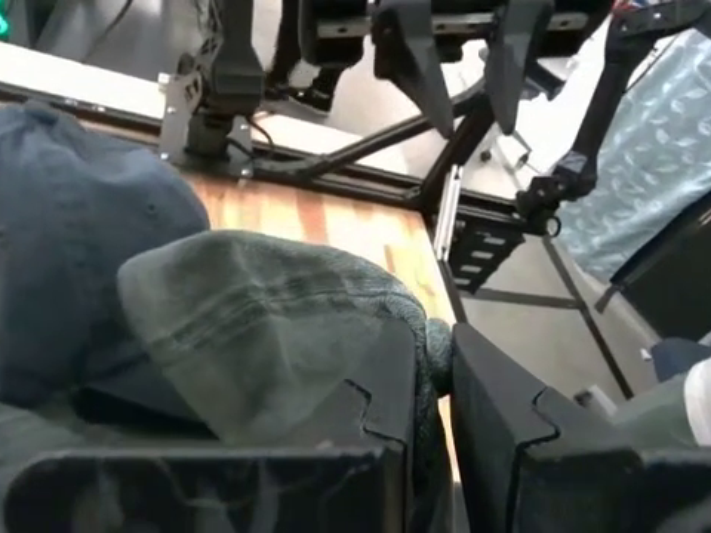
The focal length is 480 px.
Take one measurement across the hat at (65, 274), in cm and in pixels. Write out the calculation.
Physical span ≈ 14.5 cm
Edge pixels: (58, 394), (76, 120)
Span in pixels = √((76 - 58)² + (394 - 120)²) = 275 px
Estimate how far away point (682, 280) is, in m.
2.346
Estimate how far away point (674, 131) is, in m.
2.250
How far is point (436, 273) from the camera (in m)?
0.762
